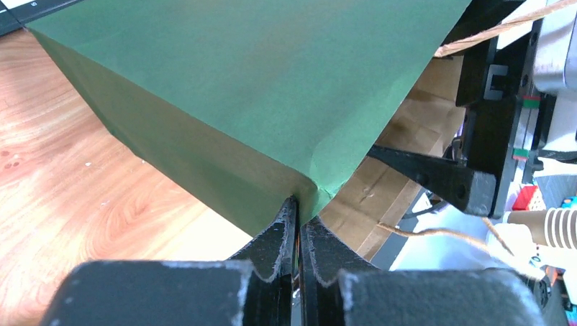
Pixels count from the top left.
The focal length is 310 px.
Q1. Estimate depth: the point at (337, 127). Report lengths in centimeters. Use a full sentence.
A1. The range from the camera to the point at (337, 127) is 13.1 cm.

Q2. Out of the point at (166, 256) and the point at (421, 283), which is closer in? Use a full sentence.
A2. Looking at the point at (166, 256) and the point at (421, 283), the camera sits closer to the point at (421, 283).

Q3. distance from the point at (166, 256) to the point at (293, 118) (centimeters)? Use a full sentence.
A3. Measured in 3D, the distance from the point at (166, 256) to the point at (293, 118) is 26.2 cm.

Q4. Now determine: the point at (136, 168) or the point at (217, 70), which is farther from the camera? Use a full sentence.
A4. Ranking the point at (136, 168) and the point at (217, 70) by depth, the farther comes out as the point at (136, 168).

